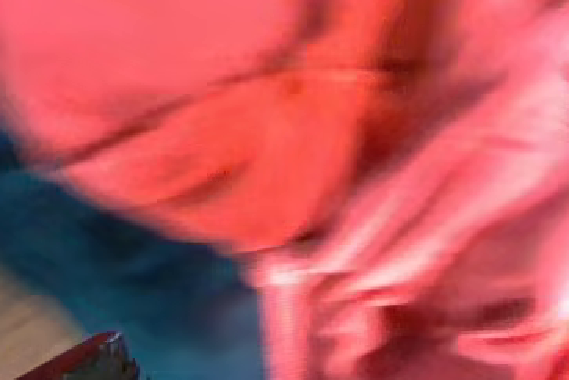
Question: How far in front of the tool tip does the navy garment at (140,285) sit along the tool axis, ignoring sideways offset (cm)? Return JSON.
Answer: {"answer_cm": 9.5}

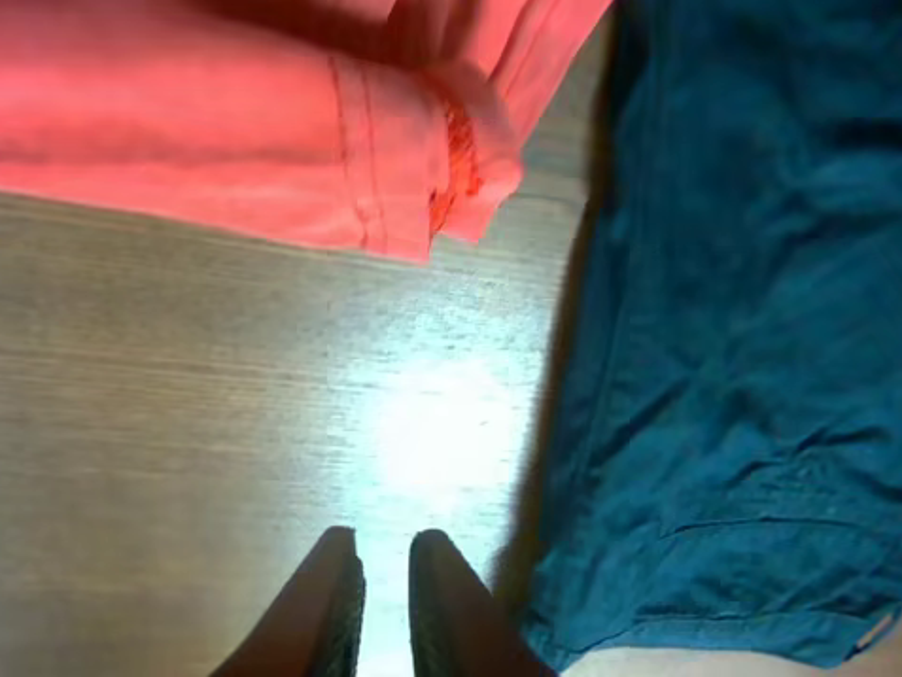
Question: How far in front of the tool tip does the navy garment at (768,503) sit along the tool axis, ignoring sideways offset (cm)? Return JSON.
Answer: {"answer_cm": 14.3}

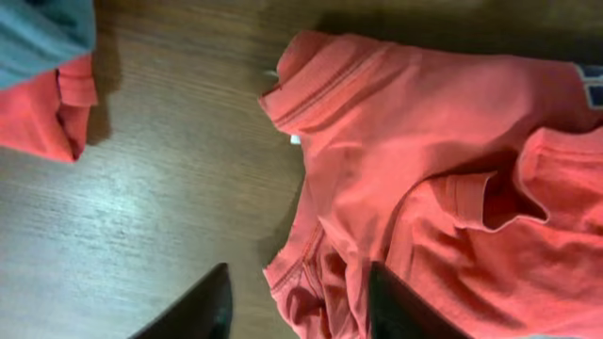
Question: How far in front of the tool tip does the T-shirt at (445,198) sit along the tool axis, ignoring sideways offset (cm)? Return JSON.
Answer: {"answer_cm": 5.1}

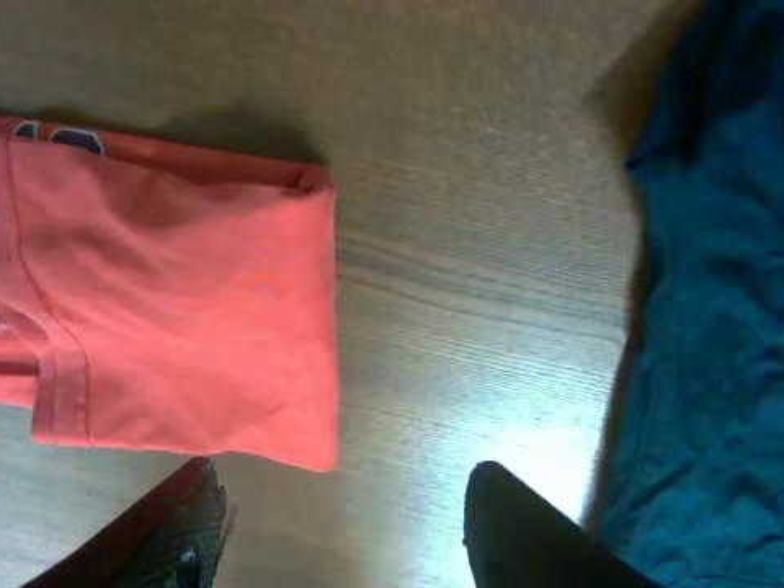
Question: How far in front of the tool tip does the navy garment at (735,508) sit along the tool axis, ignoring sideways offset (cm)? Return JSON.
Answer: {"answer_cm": 13.7}

